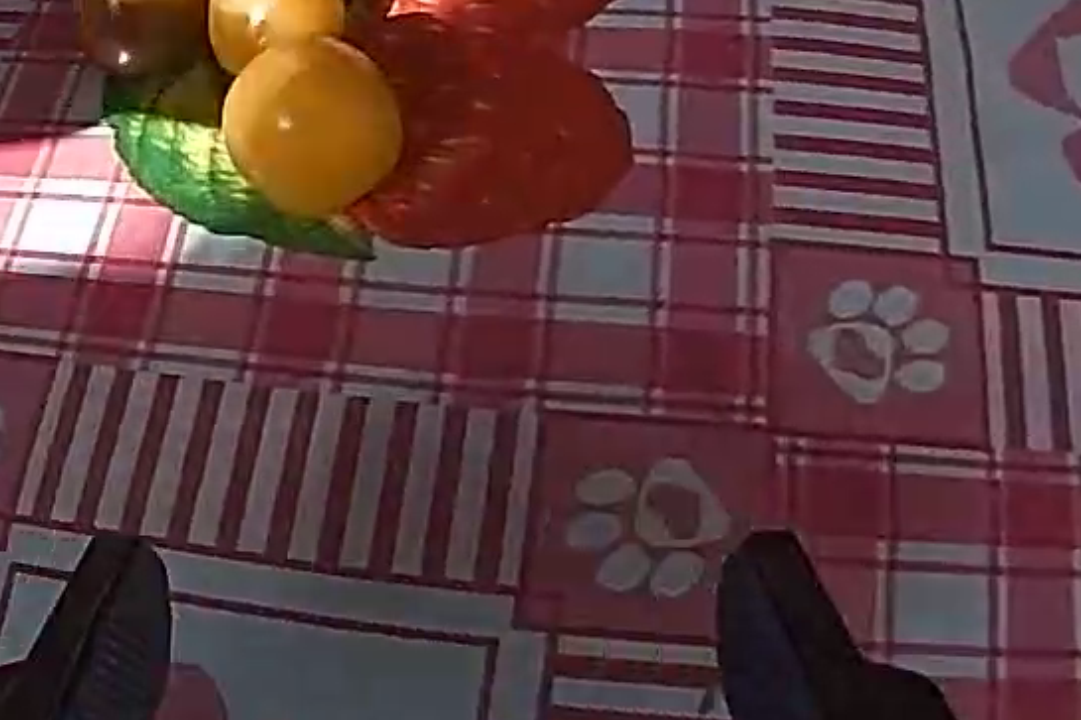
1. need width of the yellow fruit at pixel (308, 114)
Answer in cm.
2.3 cm
